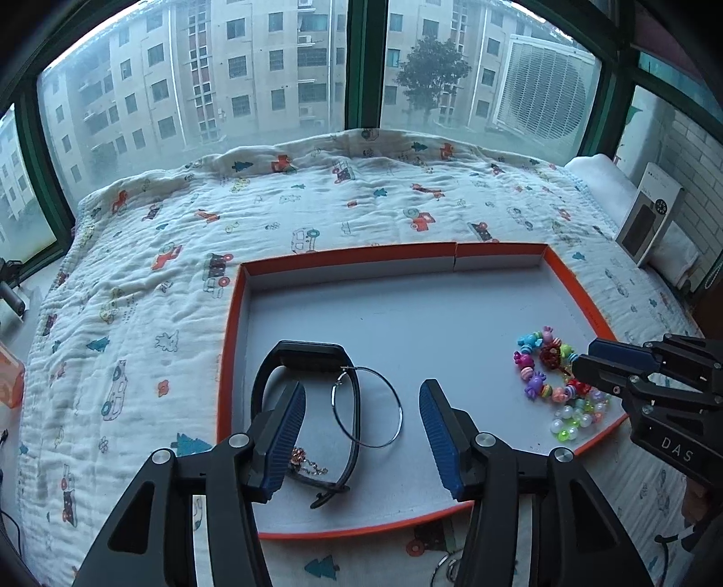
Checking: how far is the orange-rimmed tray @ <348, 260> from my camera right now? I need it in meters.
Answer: About 0.223 m
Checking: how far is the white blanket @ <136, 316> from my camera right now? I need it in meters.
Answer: About 0.199 m
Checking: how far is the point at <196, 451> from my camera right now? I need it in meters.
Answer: About 0.140 m
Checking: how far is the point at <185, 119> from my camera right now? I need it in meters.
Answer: About 0.286 m
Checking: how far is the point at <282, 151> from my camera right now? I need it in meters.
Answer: About 0.355 m
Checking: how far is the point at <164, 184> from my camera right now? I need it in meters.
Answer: About 0.305 m
